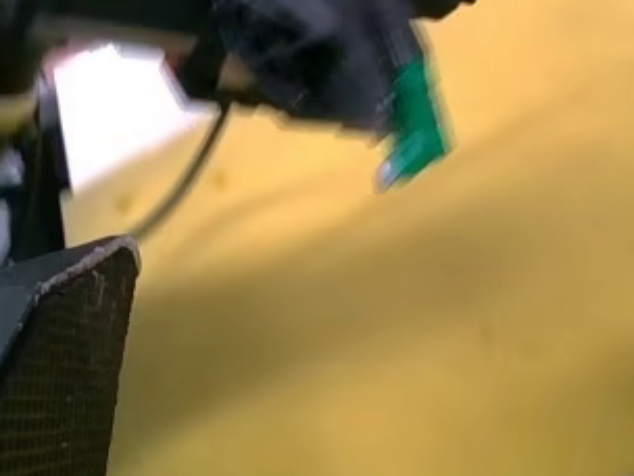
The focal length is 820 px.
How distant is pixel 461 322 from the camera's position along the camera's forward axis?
29.3 centimetres

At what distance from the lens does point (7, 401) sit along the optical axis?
2.63 inches

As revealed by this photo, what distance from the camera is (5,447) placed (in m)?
0.067

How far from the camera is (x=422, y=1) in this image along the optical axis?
205 millimetres

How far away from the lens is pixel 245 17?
0.173 metres

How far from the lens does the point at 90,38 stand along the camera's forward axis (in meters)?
0.180

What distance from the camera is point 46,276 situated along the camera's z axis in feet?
0.261

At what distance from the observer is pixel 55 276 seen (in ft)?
0.262

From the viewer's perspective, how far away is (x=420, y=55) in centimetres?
15.4
